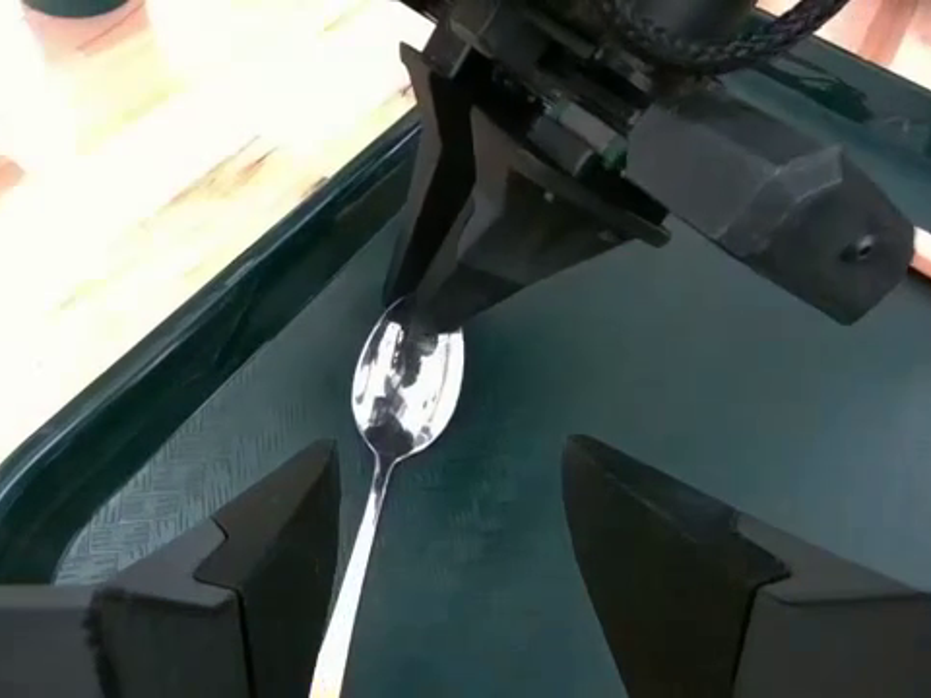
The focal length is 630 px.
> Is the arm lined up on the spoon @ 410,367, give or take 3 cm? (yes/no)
Yes
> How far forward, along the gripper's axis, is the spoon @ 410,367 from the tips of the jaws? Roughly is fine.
9 cm
